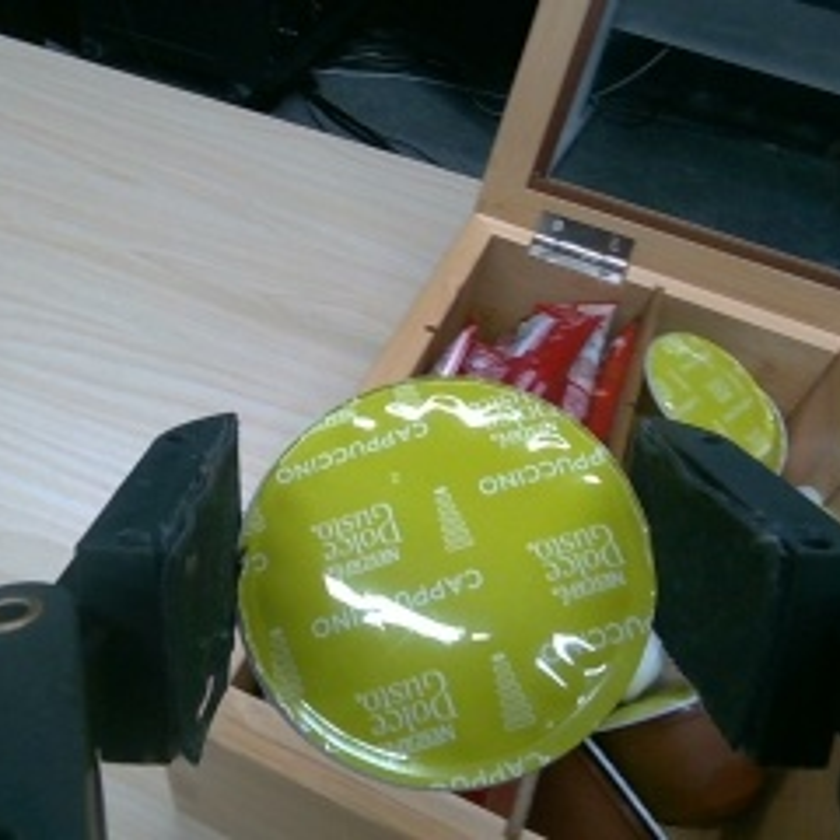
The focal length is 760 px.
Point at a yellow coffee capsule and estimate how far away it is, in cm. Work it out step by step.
Location: (446, 586)
Endpoints: (243, 582), (652, 582)
Apparent span = 652 - 243 = 409 px
Actual span ~ 4.4 cm
Distance = focal length * actual span / apparent span = 760 * 4.4 / 409 = 8.2 cm
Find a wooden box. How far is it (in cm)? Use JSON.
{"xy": [806, 323], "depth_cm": 28.9}
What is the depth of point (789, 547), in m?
0.068
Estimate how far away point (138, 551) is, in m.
0.067
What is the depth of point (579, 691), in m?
0.076
